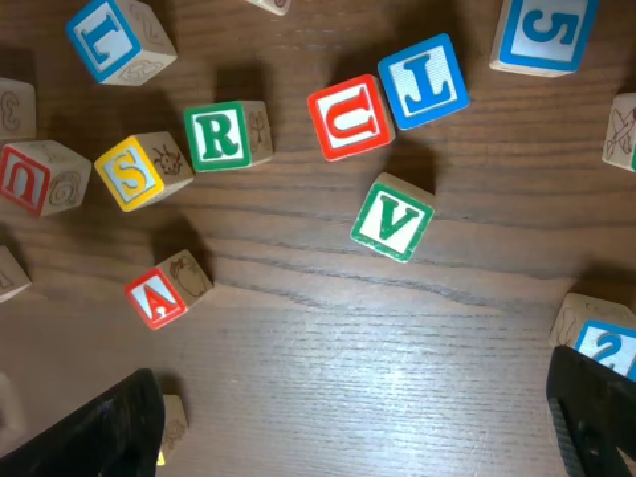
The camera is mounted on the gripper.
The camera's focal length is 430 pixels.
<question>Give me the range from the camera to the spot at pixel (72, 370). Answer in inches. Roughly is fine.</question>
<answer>12 inches.</answer>
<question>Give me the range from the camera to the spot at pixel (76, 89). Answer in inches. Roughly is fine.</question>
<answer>10 inches.</answer>
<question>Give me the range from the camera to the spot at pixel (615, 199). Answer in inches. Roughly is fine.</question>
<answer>8 inches.</answer>
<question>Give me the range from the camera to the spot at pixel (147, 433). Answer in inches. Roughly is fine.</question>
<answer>4 inches.</answer>
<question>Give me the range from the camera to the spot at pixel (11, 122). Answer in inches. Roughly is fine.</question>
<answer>10 inches.</answer>
